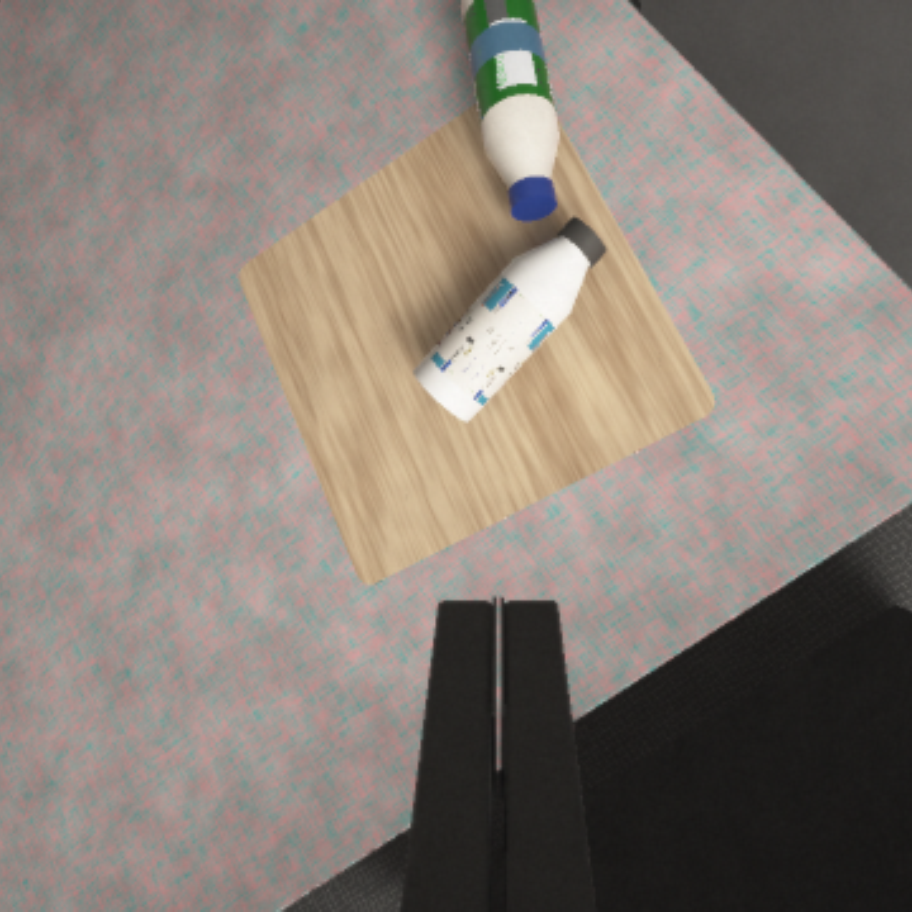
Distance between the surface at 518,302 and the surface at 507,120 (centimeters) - 11 cm
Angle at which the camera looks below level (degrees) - 68 degrees
